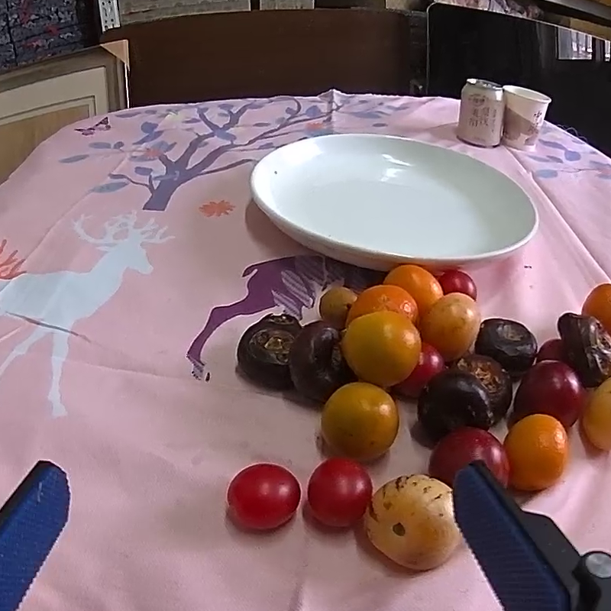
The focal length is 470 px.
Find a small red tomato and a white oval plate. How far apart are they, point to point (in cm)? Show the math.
Small red tomato: pixel (264, 496), depth ≈ 18.7 cm
White oval plate: pixel (379, 203), depth ≈ 41.9 cm
Gap in the image plane ≈ 22.0 cm
Depth gap = 41.9 - 18.7 = 23.2 cm
Straight-line distance = √(gap in the image plane² + depth gap²) = √(22.0² + 23.2²) = 32.0 cm
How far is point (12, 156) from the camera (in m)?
1.24
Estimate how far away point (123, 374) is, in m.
0.27
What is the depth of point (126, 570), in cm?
18.0
